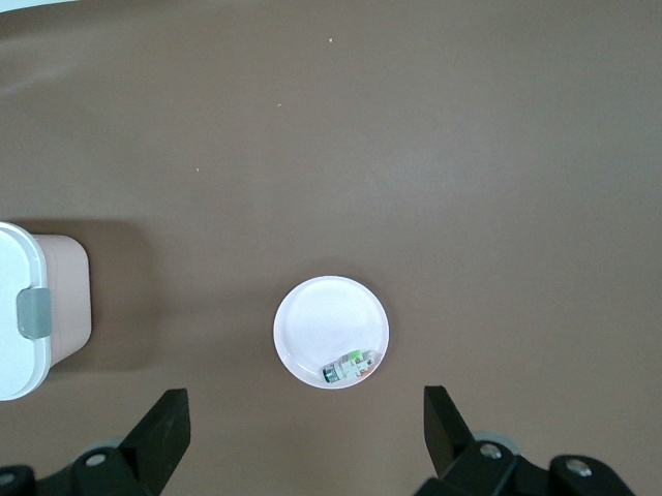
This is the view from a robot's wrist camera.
### Which is closer: pixel <118, 28>, pixel <183, 399>?
Options: pixel <183, 399> | pixel <118, 28>
pixel <183, 399>

### From the camera, how far is pixel <230, 346>?
Options: 66.4 cm | 463.8 cm | 242.7 cm | 127.0 cm
66.4 cm

### Tell me the distance from the viewpoint to pixel <101, 250>.
Options: 429.5 cm | 230.4 cm | 123.6 cm | 66.3 cm
66.3 cm

